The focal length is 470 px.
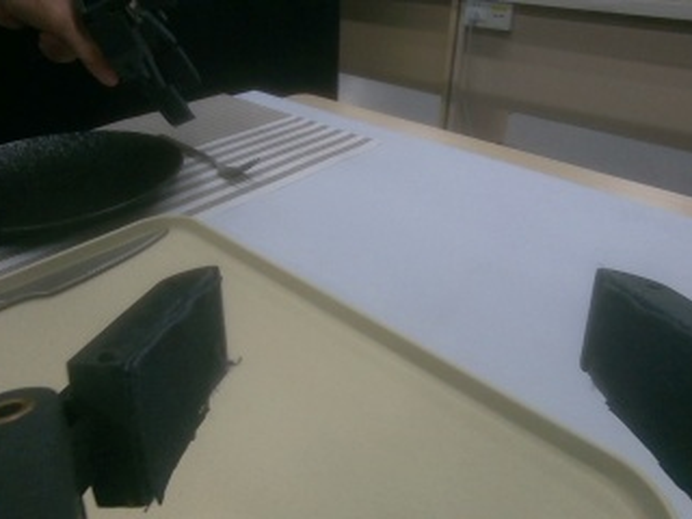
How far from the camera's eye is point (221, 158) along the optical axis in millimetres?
490

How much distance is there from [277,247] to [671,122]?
150.0cm

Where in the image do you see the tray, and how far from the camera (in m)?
[336, 357], 0.268 m

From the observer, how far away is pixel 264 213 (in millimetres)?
404

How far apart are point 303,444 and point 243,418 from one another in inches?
1.34

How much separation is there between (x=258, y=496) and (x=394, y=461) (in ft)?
0.205

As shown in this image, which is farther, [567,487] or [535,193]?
[535,193]

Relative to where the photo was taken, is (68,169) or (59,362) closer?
(59,362)

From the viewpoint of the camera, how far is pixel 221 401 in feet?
0.803

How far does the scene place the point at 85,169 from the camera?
46.5 cm

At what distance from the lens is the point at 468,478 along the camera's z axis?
0.688ft

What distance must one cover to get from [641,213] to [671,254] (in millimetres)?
66

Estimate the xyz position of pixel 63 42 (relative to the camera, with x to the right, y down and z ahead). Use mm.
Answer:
(-231, -178, 389)

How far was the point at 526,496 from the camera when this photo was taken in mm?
202

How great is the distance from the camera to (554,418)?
22.0 centimetres

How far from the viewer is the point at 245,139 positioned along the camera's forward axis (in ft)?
1.752

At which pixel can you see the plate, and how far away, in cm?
(42,180), 45.0 cm

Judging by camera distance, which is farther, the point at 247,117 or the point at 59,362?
the point at 247,117

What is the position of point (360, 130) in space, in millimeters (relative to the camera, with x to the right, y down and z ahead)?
(17, -154, 561)
